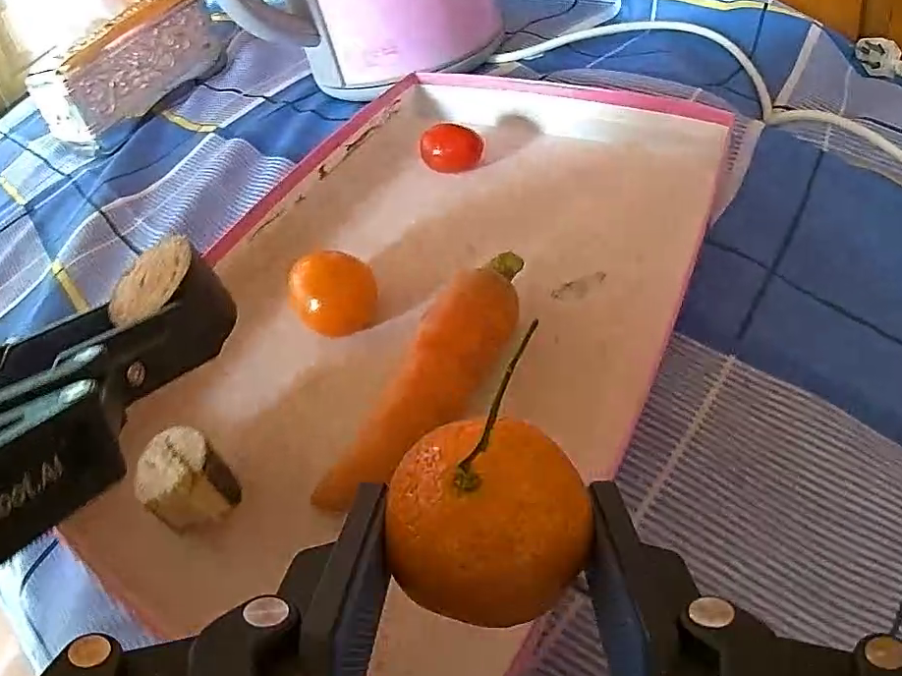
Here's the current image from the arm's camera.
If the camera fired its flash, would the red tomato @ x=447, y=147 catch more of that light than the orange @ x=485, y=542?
no

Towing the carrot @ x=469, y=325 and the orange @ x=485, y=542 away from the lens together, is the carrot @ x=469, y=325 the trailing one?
no

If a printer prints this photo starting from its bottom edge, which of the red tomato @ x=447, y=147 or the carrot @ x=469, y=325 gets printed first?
the carrot

